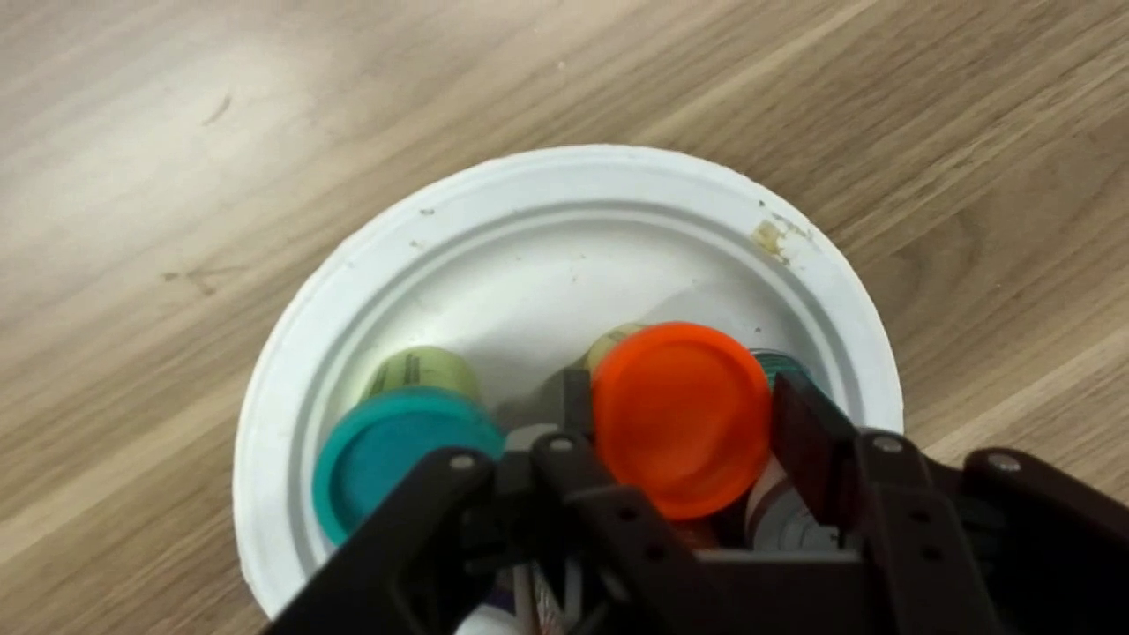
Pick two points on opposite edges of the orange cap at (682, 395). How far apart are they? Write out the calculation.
Actual size ≈ 5.1 cm
Edges: (678, 321), (689, 520)
Apparent size = √((689 − 678)² + (520 − 321)²) = 199 px
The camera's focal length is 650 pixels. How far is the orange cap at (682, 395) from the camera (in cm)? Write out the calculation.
Distance = focal length × actual size ÷ apparent size = 650 × 5.1 ÷ 199 = 16.7 cm
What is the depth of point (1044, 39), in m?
0.21
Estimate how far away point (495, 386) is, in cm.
21.5
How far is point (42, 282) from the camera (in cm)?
19.1
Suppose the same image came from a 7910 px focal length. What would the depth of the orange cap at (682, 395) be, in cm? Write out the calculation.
Distance = focal length × actual size ÷ apparent size = 7910 × 5.1 ÷ 199 = 202.7 cm
